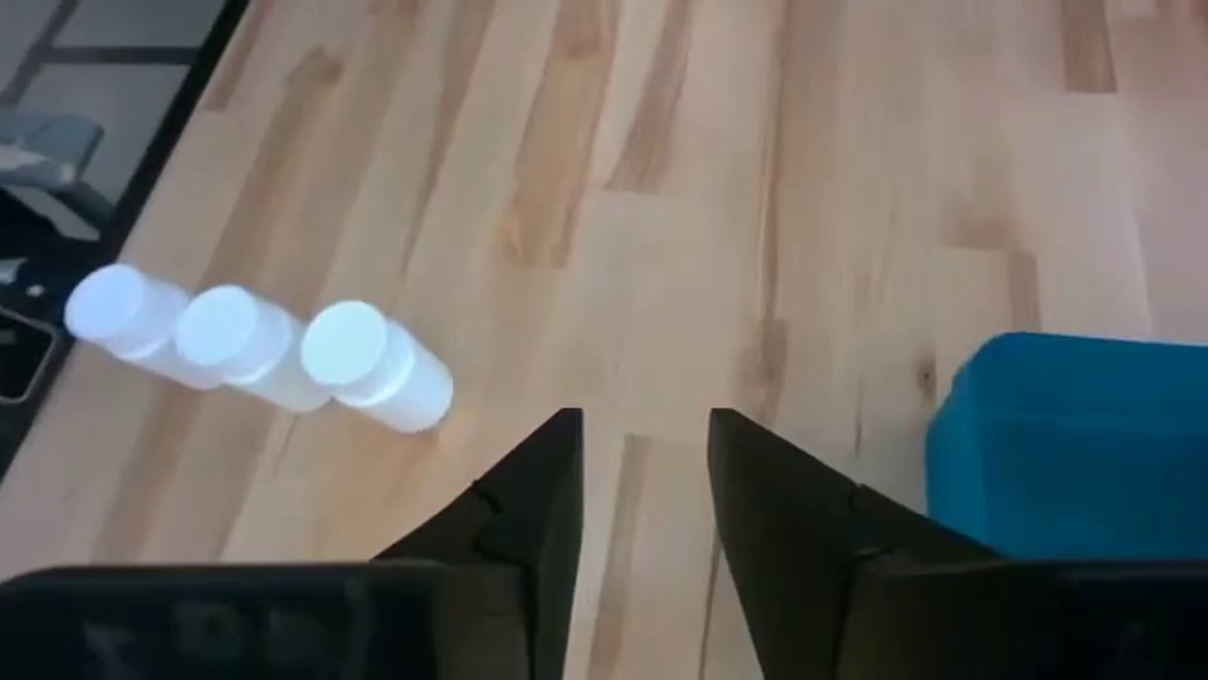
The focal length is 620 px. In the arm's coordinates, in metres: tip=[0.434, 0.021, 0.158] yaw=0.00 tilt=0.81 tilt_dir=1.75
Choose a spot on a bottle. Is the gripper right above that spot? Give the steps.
Bottle: pixel (367, 357)
Spot straight below the gripper: (701, 542)
Error right in the image ≈ -0.120 m
Error up in the image ≈ 0.061 m
Image right, in the arm's axes = (cos(yaw), sin(yaw)) = (cos(0.00), sin(0.00)) = (1.000, 0.000)
Image up, in the arm's axes = (-sin(yaw), cos(yaw)) = (0.000, 1.000)
Move = error right × image right + error up × image up = -0.120 × (1.000, 0.000) + 0.061 × (0.000, 1.000) = (-0.120, 0.061) m
Target = tip + move = (0.434, 0.021) + (-0.120, 0.061) = (0.314, 0.082) m
Length of the move = √((-0.120)² + 0.061²) = 0.135 m
Lined up (within 0.02 m)? 0.135 ≥ 0.02, so no
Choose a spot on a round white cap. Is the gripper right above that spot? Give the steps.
Round white cap: pixel (123, 305)
Spot straight below the gripper: (701, 542)
Error right in the image ≈ -0.237 m
Error up in the image ≈ 0.092 m
Image right, in the arm's axes = (cos(yaw), sin(yaw)) = (cos(0.00), sin(0.00)) = (1.000, 0.000)
Image up, in the arm's axes = (-sin(yaw), cos(yaw)) = (0.000, 1.000)
Move = error right × image right + error up × image up = -0.237 × (1.000, 0.000) + 0.092 × (0.000, 1.000) = (-0.237, 0.092) m
Target = tip + move = (0.434, 0.021) + (-0.237, 0.092) = (0.197, 0.113) m
Length of the move = √((-0.237)² + 0.092²) = 0.254 m
Lined up (within 0.02 m)? 0.254 ≥ 0.02, so no
